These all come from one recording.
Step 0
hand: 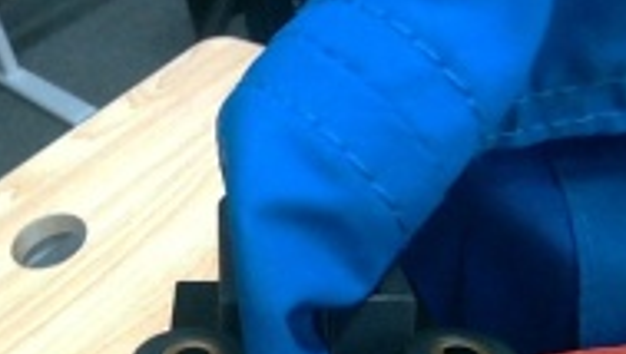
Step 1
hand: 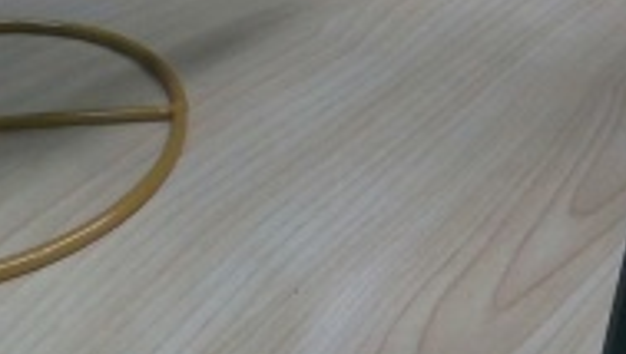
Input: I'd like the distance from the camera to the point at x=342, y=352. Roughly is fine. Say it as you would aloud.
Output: Seventeen centimetres.
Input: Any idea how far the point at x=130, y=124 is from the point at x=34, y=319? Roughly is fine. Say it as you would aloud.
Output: Nine centimetres.
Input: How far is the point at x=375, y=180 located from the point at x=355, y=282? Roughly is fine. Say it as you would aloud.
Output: Five centimetres.
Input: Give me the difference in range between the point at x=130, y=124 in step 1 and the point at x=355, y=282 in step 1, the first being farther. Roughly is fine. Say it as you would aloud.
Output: Five centimetres.
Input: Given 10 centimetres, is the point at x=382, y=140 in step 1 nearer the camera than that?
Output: No.
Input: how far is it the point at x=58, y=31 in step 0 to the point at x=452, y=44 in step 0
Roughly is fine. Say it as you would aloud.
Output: Two hundred two centimetres.
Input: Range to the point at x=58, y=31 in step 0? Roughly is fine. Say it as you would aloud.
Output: One hundred ninety-two centimetres.
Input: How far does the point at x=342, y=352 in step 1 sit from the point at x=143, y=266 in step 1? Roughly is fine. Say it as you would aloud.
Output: Six centimetres.
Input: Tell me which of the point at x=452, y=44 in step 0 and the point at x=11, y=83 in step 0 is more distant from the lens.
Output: The point at x=11, y=83 in step 0.
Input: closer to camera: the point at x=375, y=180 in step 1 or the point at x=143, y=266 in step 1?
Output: The point at x=143, y=266 in step 1.
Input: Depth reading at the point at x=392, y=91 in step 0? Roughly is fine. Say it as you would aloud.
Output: Eight centimetres.
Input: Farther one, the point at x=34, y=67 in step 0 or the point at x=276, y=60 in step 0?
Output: The point at x=34, y=67 in step 0.
